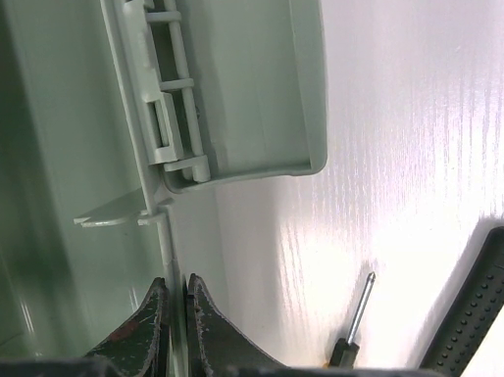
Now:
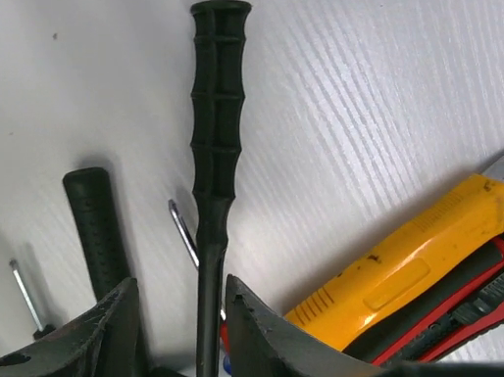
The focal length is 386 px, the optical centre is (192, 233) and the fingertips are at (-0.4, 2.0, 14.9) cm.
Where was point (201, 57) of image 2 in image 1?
out of view
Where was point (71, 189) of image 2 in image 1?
[499, 243]
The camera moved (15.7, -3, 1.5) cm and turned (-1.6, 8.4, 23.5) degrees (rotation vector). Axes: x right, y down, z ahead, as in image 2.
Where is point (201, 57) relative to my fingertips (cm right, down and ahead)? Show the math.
Same point in image 1: out of view, so can't triangulate
Estimated depth ≈ 14.4 cm
Right of the camera = (x − centre x) × depth / focal length = (201 − 192) × 14.4 / 386 = 0.3 cm
Down from the camera = (y − centre y) × depth / focal length = (57 − 233) × 14.4 / 386 = -6.6 cm
Offset = (right, down, depth) − fingertips = (0.3, -6.6, 14.4) − (-0.4, 2.0, 14.9) = (0.7, -8.6, -0.5) cm
Between the fingers? no
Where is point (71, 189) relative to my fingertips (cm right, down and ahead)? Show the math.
Same point in image 1: (499, 243)
Lens distortion: small
Without the rotation = (499, 243) rotated by (1.6, -8.4, -23.5) degrees = (397, 131)
Parallax in x = 397 − 71 = 326 px
Pixels from centre = 397 − 192 = 205 px
Depth = (focal length × move right − pixels from centre × move ahead) / parallax = (386 × 15.7 − 205 × 1.5) / 326 = (6060.2 − 307.5) / 326 = 5752.7 / 326 = 17.6 cm
Right of the camera = (x − centre x) × depth / focal length = (71 − 192) × 17.6 / 386 = -5.5 cm
Down from the camera = (y − centre y) × depth / focal length = (189 − 233) × 17.6 / 386 = -2.0 cm
Offset = (right, down, depth) − fingertips = (-5.5, -2.0, 17.6) − (-0.4, 2.0, 14.9) = (-5.1, -4.0, 2.7) cm
Between the fingers? no
